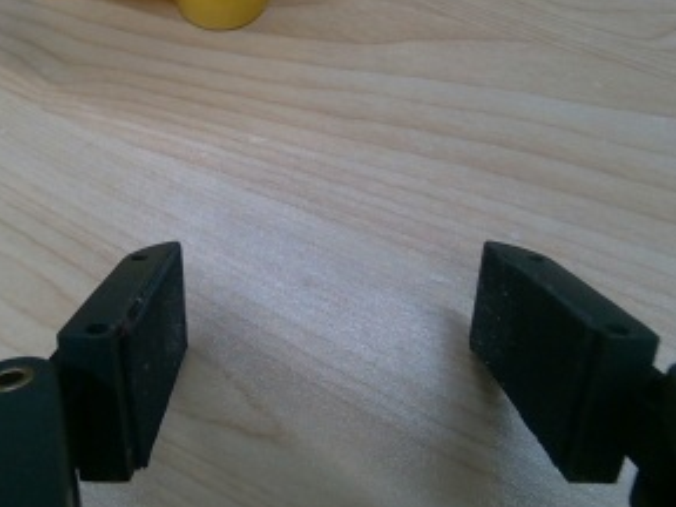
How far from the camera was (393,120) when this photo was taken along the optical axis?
141mm

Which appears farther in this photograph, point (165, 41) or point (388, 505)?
point (165, 41)

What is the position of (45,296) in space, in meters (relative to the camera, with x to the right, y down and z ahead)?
(-0.067, 0.010, 0.110)

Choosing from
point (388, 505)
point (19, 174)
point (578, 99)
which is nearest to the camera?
point (388, 505)

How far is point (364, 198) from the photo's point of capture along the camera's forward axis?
128 mm

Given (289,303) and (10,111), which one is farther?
(10,111)

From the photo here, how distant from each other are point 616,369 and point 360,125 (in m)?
0.092

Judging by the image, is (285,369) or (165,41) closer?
(285,369)

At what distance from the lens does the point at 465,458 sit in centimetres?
10.0

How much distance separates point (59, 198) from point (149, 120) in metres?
0.032

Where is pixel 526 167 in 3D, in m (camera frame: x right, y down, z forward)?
(0.048, -0.022, 0.135)

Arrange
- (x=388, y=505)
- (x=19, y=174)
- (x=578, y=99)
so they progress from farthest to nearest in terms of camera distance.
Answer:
(x=578, y=99)
(x=19, y=174)
(x=388, y=505)

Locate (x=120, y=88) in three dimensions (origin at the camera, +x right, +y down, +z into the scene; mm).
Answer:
(-63, -48, 143)

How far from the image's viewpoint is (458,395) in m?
0.105

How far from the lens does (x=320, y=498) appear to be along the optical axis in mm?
94

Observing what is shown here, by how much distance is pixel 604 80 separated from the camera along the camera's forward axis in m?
0.152

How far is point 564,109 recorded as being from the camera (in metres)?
0.146

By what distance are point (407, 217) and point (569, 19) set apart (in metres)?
0.092

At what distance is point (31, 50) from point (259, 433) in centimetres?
13.6

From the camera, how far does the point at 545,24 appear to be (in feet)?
0.537

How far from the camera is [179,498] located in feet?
0.303

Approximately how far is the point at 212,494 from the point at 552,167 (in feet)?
0.364

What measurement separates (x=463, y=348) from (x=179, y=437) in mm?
61
